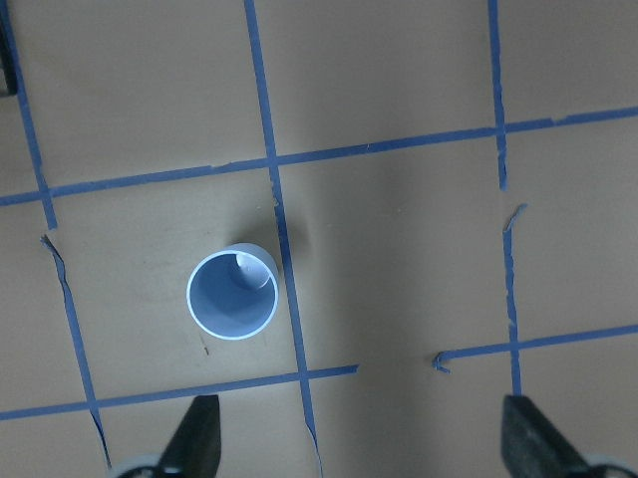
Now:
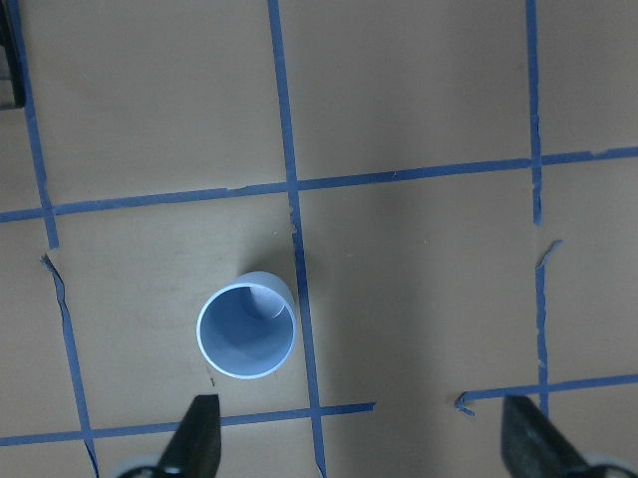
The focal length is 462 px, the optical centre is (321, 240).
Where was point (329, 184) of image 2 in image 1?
[307, 159]
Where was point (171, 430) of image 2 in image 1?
[170, 396]
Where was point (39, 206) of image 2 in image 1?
[36, 189]
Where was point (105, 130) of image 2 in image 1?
[94, 116]
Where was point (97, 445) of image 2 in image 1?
[102, 414]
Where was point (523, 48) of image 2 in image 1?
[484, 23]
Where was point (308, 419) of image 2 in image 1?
[297, 383]
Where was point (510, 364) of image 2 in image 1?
[485, 323]
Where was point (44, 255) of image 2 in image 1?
[43, 235]
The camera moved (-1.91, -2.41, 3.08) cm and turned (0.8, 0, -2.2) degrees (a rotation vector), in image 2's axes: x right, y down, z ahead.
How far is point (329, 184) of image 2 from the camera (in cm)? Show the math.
Same point in image 1: (307, 159)
Lens distortion: small
Corrected for the turn = (307, 159) rotated by (-0.8, 0, 2.2) degrees = (310, 165)
Disparity in x = 310 - 329 = -19 px
Pixels from centre = 310 - 321 = -11 px
Depth = (focal length · move right - pixels from centre · move ahead) / disparity = (462 · (-1.91) - (-11) · 3.08) / (-19) = (-882.42 - (-33.88)) / (-19) = -848.54 / (-19) = 44.7 cm
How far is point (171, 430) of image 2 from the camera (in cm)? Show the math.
Same point in image 1: (170, 396)
Lens distortion: small
Corrected for the turn = (170, 396) rotated by (-0.8, 0, 2.2) degrees = (163, 397)
Disparity in y = 397 - 430 = -33 px
Pixels from centre = 397 - 240 = 157 px
Depth = (focal length · move down - pixels from centre · move ahead) / disparity = (462 · (-2.41) - 157 · 3.08) / (-33) = (-1113.42 - 483.56) / (-33) = -1596.98 / (-33) = 48.4 cm
